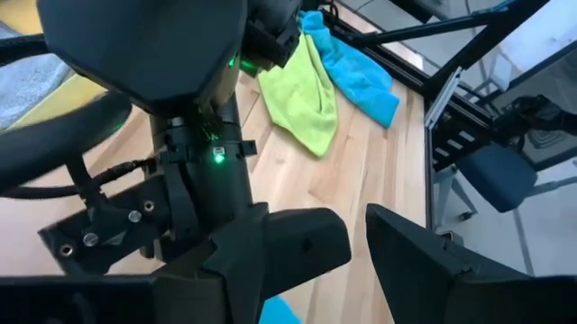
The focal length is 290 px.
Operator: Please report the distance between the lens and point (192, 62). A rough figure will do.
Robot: 10 centimeters
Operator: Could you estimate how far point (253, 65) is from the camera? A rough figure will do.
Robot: 19 centimeters
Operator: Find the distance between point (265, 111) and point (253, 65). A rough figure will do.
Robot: 31 centimeters
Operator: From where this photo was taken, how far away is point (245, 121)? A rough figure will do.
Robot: 46 centimeters
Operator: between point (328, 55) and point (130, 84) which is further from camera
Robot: point (328, 55)
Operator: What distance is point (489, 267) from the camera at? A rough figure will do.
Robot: 6 centimeters
